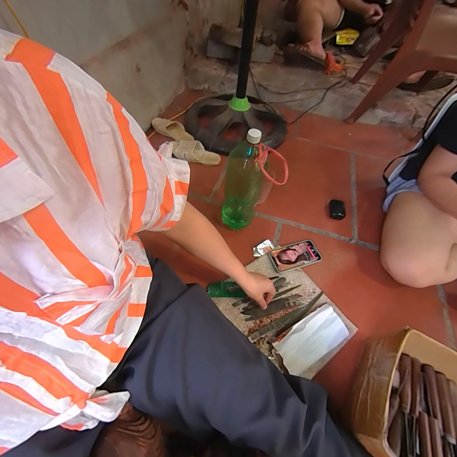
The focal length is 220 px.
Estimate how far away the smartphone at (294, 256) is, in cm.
70.6
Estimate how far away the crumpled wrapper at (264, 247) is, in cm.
70.3
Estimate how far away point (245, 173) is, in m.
0.572
